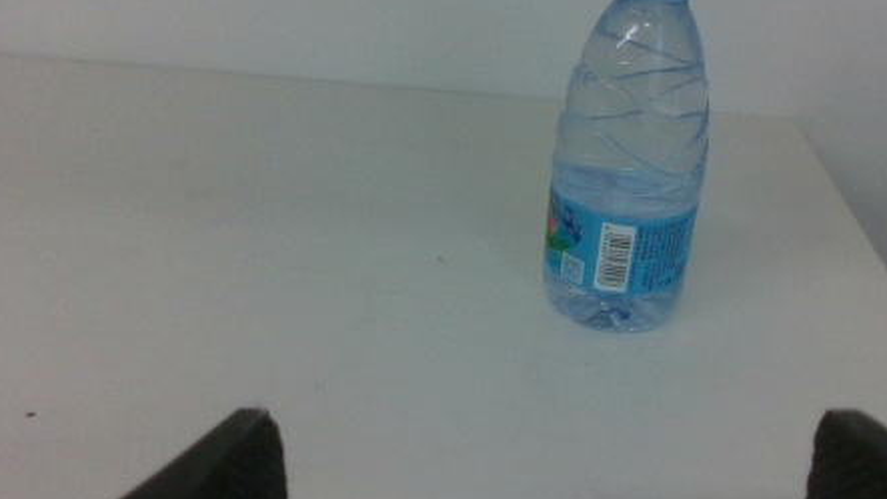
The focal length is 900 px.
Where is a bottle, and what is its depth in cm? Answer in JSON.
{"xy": [631, 149], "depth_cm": 37.1}
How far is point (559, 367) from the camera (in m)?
0.390
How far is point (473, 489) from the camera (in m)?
0.327
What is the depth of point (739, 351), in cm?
41.1
